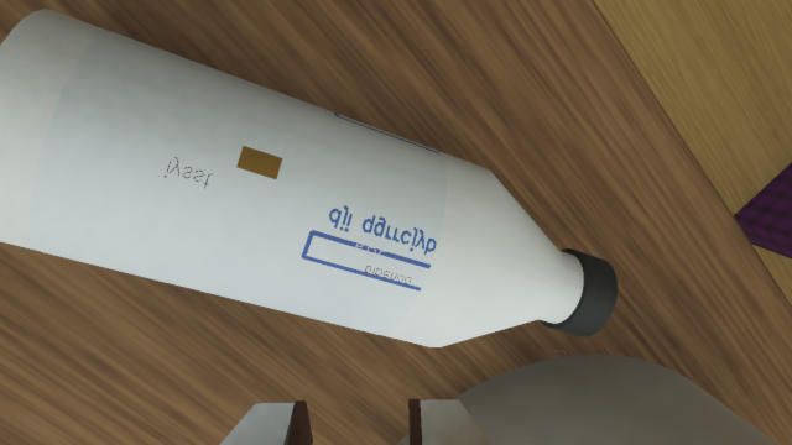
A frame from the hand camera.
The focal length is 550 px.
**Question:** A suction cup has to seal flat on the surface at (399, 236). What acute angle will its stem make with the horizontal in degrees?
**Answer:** 76°

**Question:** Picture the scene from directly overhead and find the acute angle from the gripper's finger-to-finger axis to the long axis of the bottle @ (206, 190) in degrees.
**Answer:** 22°

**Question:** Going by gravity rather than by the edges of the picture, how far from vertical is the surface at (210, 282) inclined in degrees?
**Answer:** 45°

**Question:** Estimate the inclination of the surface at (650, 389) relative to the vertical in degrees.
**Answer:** 0°

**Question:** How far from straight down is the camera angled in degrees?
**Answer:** 20°

